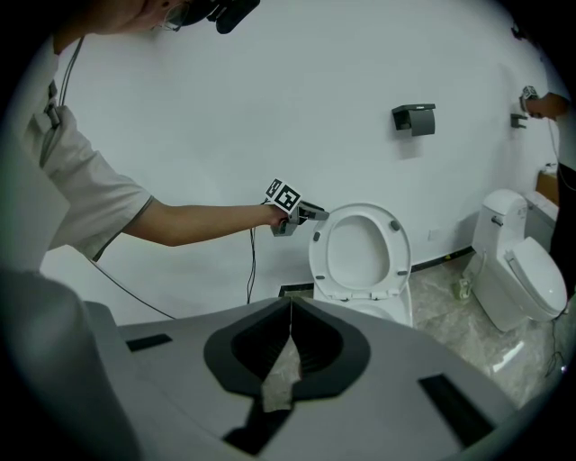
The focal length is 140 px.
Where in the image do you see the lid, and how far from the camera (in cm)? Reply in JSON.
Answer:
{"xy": [360, 248], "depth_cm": 50.5}

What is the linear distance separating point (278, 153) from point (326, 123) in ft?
0.862

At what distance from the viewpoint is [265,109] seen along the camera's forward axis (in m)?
0.505

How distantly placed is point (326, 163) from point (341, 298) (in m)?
0.621

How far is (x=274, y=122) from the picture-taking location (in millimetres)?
537

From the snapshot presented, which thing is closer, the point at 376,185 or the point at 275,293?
the point at 376,185

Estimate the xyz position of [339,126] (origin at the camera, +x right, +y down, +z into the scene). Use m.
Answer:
(0.219, -0.461, 0.498)

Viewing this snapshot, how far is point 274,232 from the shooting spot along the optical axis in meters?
0.408

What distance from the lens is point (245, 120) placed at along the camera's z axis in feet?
1.783

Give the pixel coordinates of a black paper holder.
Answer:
(413, 120)

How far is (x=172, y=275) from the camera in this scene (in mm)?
450

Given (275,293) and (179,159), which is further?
(275,293)

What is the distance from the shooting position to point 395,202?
0.619 m

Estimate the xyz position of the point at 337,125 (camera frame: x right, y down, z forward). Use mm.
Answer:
(211, -464, 498)

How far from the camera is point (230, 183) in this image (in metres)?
0.749

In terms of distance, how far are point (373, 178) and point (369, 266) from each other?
423mm

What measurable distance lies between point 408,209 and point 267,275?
108.7cm

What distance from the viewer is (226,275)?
0.719 m

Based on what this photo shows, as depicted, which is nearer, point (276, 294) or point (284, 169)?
point (284, 169)
